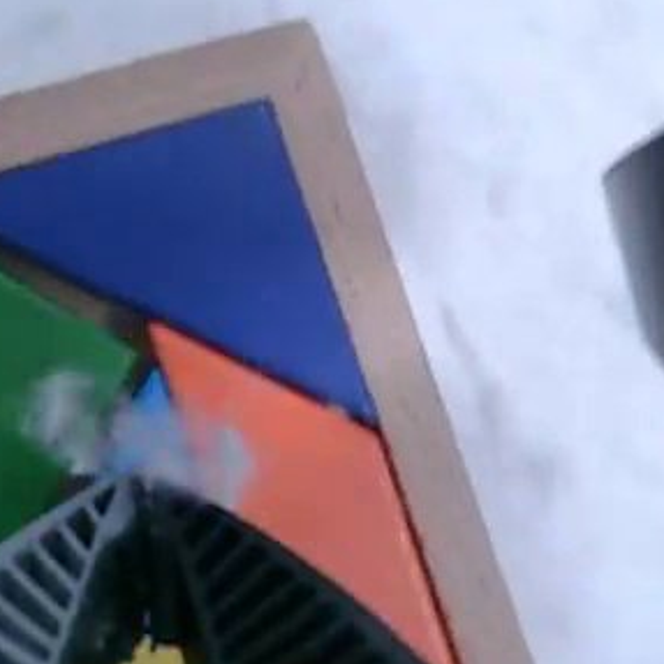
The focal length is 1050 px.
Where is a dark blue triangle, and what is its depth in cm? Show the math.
Location: (176, 220)
Edge pixels: (151, 315), (253, 103)
Span in pixels = √((253 - 151)² + (315 - 103)²) = 235 px
Real span ≈ 2.9 cm
Distance = focal length · real span / span in pixels = 1050 · 2.9 / 235 = 13.0 cm
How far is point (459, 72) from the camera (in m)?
0.138
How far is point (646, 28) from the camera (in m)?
0.138
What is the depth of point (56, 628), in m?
0.098
